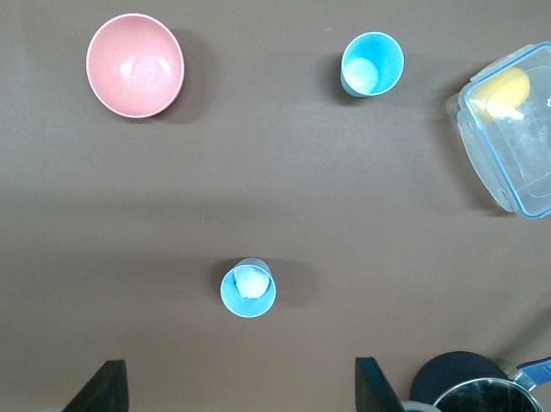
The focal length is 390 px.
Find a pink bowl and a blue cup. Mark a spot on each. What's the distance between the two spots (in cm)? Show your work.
Pink bowl: at (135, 56), depth ≈ 54.9 cm
Blue cup: at (373, 56), depth ≈ 53.3 cm
Gap across the image ≈ 33.4 cm
Depth gap = 54.9 - 53.3 = 1.6 cm
Total distance = √(gap across the image² + depth gap²) = √(33.4² + 1.6²) = 33.4 cm
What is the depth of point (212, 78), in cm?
56.6
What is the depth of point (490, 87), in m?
0.49
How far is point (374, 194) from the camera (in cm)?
58.4
